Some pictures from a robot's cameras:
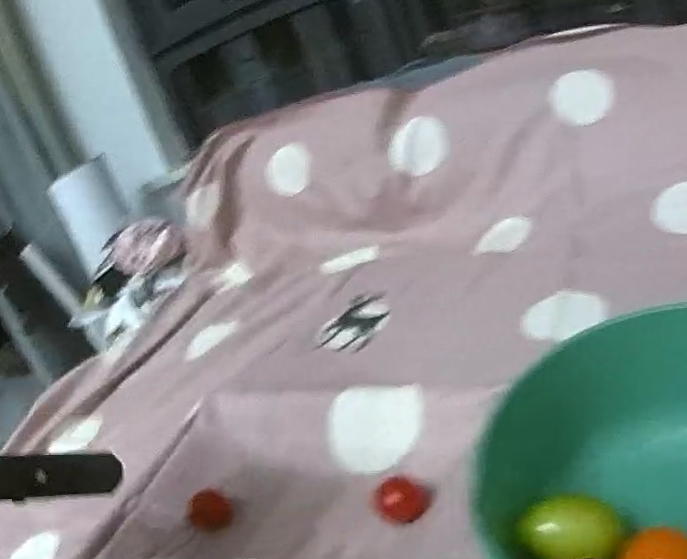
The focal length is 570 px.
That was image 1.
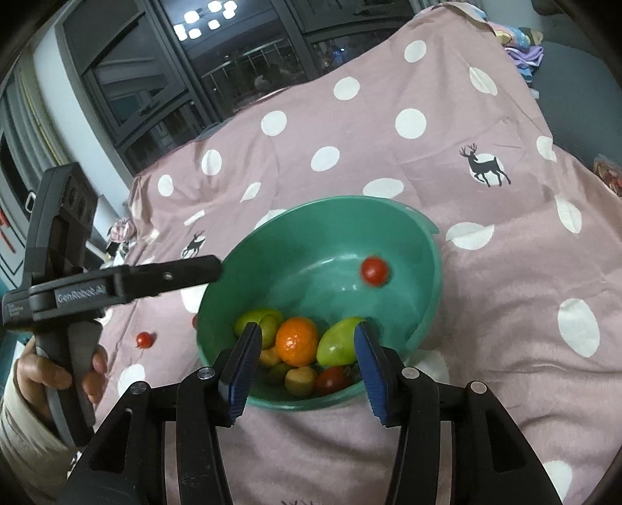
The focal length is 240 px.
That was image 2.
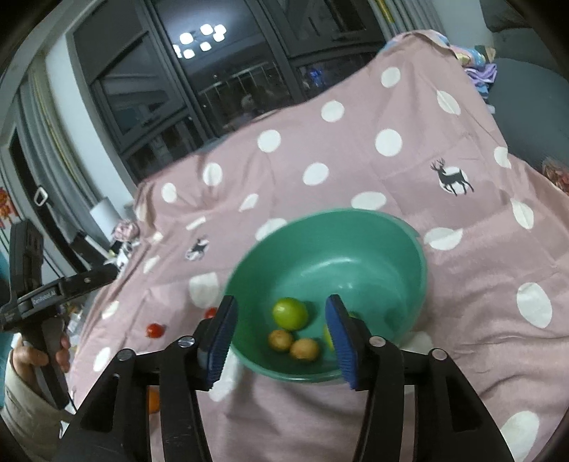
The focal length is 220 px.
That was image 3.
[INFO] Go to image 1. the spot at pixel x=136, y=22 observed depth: 143 cm
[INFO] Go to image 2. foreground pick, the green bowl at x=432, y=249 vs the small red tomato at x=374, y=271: the green bowl
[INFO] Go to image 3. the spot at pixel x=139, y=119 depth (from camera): 103 cm
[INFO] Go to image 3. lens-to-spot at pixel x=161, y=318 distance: 36 cm
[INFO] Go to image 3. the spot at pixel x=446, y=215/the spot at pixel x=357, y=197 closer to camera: the spot at pixel x=446, y=215
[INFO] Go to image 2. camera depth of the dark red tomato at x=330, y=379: 17 cm
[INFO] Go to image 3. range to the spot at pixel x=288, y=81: 95 cm
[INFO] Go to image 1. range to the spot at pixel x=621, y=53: 56 cm
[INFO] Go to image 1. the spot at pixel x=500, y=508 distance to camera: 22 cm
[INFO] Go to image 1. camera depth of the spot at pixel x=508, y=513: 22 cm
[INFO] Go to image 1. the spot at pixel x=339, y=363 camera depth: 48 cm
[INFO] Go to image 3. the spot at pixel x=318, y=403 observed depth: 16 cm
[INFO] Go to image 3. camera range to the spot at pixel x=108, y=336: 37 cm
